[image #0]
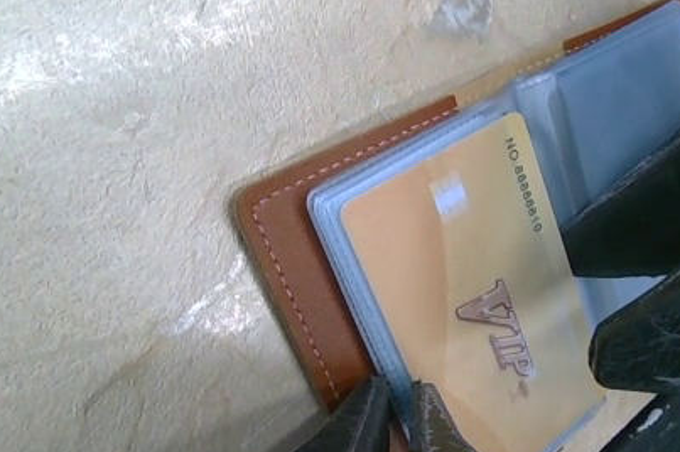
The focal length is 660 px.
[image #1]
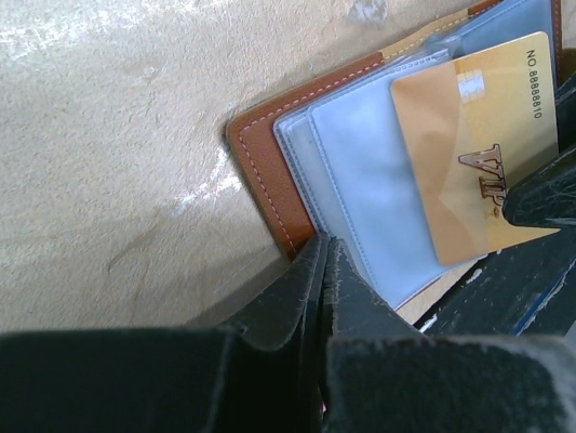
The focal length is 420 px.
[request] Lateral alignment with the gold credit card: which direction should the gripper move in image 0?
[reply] right
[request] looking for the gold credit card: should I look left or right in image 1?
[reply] right
